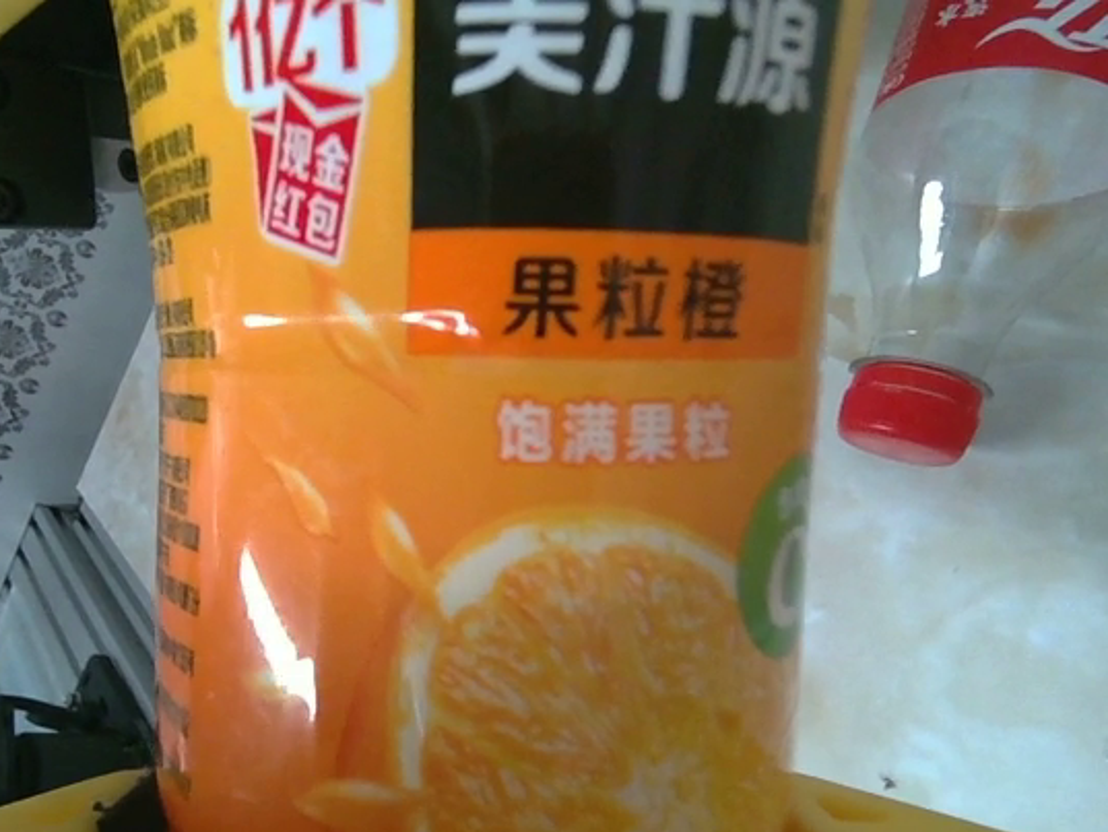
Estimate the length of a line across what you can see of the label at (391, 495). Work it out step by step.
Real size ≈ 5.2 cm
Opposite edges: (159, 495), (809, 495)
Size in pixels = 809 − 159 = 650 px
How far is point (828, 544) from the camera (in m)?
0.237
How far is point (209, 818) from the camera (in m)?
0.065
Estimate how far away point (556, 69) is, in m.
0.048
